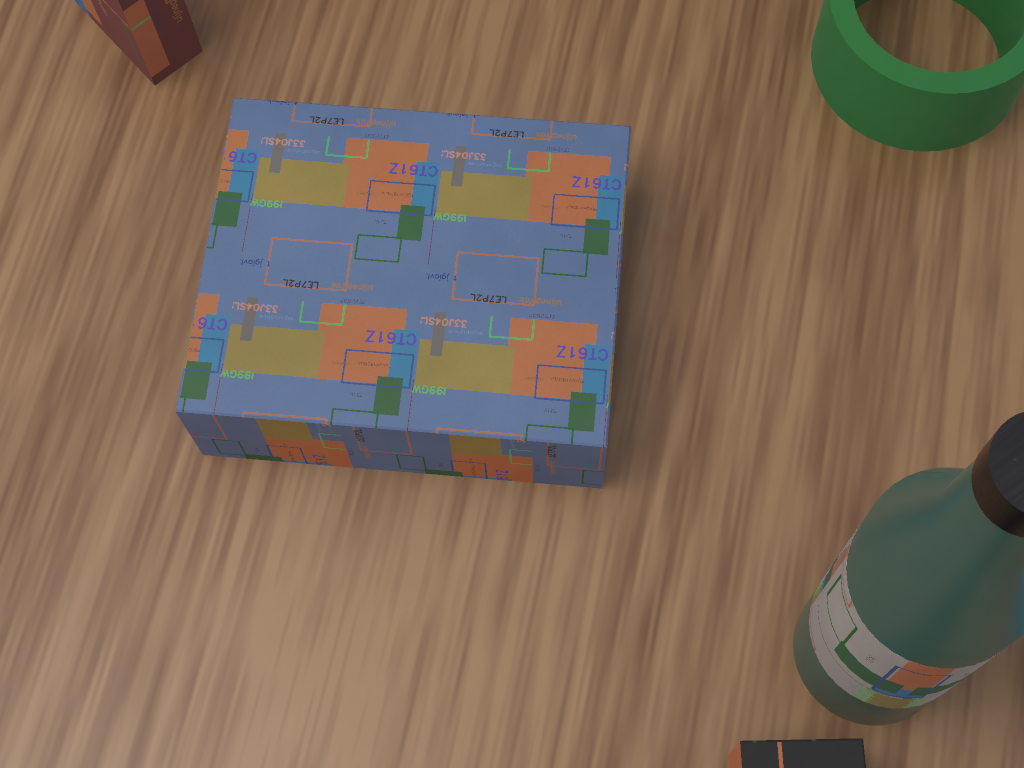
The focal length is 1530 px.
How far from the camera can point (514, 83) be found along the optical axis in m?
0.705

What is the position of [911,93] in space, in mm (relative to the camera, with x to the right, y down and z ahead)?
(169, -123, 649)

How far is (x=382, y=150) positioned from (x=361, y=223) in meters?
0.035

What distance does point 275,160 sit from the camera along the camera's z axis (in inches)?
24.86

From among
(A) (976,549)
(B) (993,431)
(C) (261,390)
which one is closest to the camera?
(A) (976,549)

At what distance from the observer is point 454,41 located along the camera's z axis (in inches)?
28.12

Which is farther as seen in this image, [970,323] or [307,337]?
[970,323]

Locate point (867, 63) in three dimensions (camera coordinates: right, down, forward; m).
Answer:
(0.151, -0.136, 0.650)

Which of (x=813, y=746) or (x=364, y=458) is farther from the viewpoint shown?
(x=364, y=458)

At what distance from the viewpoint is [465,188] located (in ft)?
2.051

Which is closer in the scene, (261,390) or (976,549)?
(976,549)

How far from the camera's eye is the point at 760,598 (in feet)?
2.018

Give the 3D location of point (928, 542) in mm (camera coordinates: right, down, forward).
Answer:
(121, 46, 445)

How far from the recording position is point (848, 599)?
501mm

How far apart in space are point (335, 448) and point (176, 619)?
9.4 centimetres

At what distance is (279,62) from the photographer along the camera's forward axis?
71.2 centimetres

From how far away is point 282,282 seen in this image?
24.06 inches

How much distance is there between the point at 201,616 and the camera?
2.023ft

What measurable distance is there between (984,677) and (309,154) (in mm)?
343

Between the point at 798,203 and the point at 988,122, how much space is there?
0.299ft

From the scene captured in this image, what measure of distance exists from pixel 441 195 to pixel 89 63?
20.4 centimetres

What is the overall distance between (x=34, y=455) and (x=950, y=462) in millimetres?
382

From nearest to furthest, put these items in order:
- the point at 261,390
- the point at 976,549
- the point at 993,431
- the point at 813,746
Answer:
the point at 976,549
the point at 813,746
the point at 261,390
the point at 993,431
